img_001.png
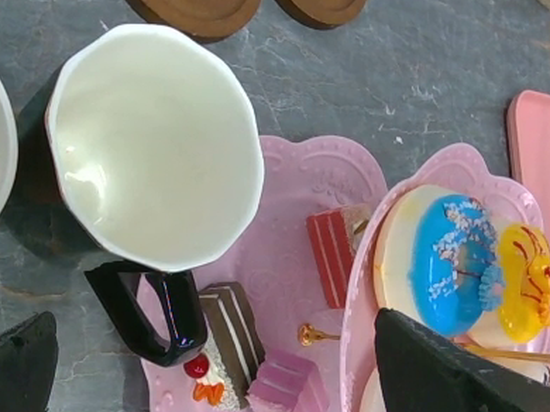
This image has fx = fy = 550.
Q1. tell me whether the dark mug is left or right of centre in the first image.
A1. Left.

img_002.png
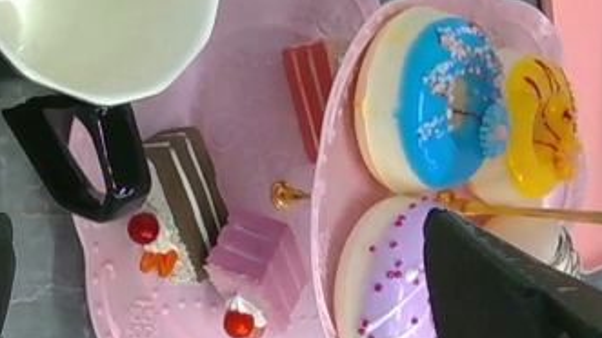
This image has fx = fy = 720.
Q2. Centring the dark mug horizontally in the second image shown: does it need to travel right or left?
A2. Right.

